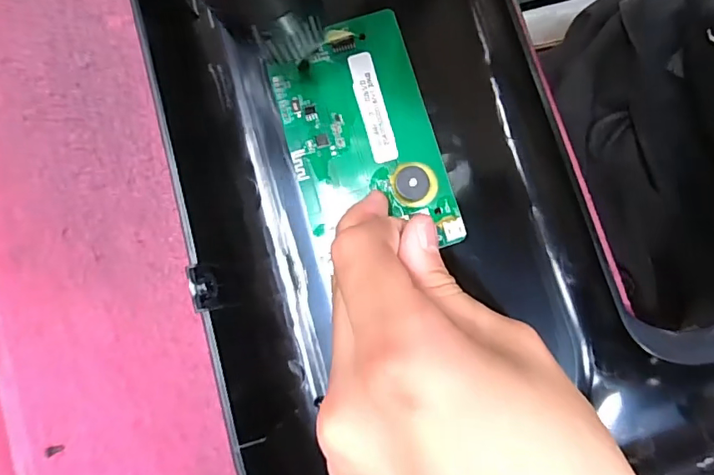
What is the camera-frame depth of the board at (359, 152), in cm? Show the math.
Opposite edges: (377, 12), (447, 247)
Physical span across the view: about 10.3 cm
Apparent span = sqrt((447 - 377)^2 + (247 - 12)^2) = 245 px
Focal length: about 500 px
Depth = focal length * physical span / apparent span = 500 * 10.3 / 245 = 21.0 cm
